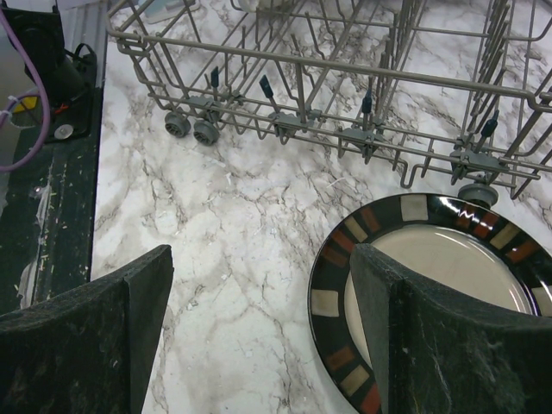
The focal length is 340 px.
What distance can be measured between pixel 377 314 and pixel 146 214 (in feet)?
1.18

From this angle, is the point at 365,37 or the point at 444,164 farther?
the point at 365,37

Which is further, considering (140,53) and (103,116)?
(103,116)

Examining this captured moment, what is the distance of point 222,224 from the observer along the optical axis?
0.40 meters

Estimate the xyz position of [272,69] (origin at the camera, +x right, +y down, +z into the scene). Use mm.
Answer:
(-8, -214, 520)

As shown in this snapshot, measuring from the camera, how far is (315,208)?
0.39 meters

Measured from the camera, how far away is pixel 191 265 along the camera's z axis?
37.4cm

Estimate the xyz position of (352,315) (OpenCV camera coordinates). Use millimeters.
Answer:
(67, 95, 302)

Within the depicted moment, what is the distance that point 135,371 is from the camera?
0.11m

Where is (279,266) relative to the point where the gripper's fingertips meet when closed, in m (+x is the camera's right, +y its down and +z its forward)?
(0.009, 0.042, 0.211)

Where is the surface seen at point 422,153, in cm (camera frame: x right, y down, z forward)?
(13.3, -5.0, 31.2)

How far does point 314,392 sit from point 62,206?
38.2 cm

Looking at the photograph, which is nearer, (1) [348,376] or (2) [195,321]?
(1) [348,376]

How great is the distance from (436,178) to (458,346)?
362 millimetres

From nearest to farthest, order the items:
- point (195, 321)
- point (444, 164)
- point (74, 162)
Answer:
1. point (195, 321)
2. point (444, 164)
3. point (74, 162)

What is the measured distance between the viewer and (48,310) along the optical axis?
0.261 feet

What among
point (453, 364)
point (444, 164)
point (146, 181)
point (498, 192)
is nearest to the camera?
point (453, 364)

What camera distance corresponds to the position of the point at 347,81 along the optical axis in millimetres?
488

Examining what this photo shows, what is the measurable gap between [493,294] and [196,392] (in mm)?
284

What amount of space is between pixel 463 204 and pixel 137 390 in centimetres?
32.7

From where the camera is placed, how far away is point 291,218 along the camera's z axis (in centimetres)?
38.7

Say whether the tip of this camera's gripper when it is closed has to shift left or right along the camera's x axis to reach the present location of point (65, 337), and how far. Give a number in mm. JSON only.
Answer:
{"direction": "left", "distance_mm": 38}

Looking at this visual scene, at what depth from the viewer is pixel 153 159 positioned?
1.506 ft

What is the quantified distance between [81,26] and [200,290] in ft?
2.05

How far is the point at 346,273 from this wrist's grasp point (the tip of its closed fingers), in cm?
18.8

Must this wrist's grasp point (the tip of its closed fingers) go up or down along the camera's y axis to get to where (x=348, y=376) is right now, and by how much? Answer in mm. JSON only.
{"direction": "down", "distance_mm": 115}

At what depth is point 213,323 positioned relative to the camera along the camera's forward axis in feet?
1.11
